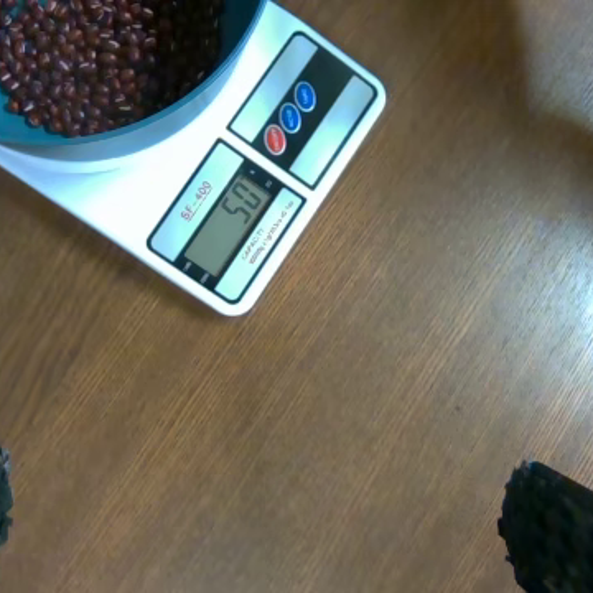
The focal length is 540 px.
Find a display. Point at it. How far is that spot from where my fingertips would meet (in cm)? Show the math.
Where the fingertips would meet: pixel (261, 486), depth ≈ 9.5 cm
Display: pixel (244, 200), depth ≈ 27.7 cm
Forward = object depth - fingertip depth = 27.7 - 9.5 = 18.2 cm
Right of the fingertips ≈ -1.0 cm
Down from the fingertips ≈ -8.4 cm
Straight-line distance = sqrt(forward^2 + right^2 + down^2) = sqrt(18.2^2 + (-1.0)^2 + (-8.4)^2) = 20.1 cm
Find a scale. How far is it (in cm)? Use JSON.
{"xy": [208, 205], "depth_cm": 27.4}
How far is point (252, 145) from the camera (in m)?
0.279
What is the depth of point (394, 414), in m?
0.288
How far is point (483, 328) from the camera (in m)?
0.296
